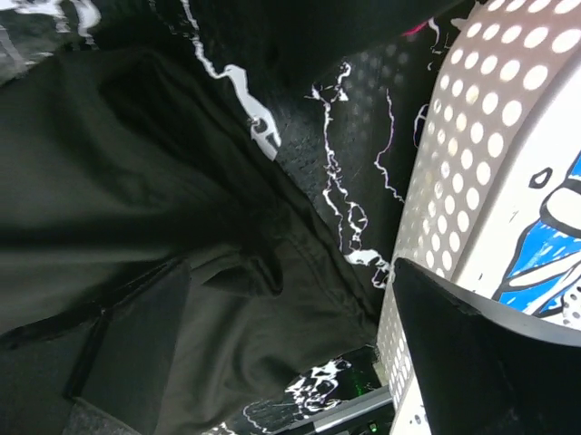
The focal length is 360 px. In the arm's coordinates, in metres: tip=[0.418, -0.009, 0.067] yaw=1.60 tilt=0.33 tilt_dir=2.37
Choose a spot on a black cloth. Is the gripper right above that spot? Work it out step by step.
Black cloth: at (132, 172)
Going straight down, the gripper lands at: (265, 195)
Error right in the image: about -0.062 m
Error up in the image: about 0.025 m
Image right, in the arm's axes = (cos(yaw), sin(yaw)) = (cos(1.60), sin(1.60)) = (-0.029, 1.000)
Image up, in the arm's axes = (-sin(yaw), cos(yaw)) = (-1.000, -0.029)
Move = error right * image right + error up * image up = -0.062 * (-0.029, 1.000) + 0.025 * (-1.000, -0.029) = (-0.023, -0.063) m
Goal = tip + move = (0.418, -0.009) + (-0.023, -0.063) = (0.395, -0.072) m
Distance to move = sqrt((-0.023)^2 + (-0.063)^2) = 0.067 m
Lined up (within 0.02 m)? 0.067 >= 0.02, so no
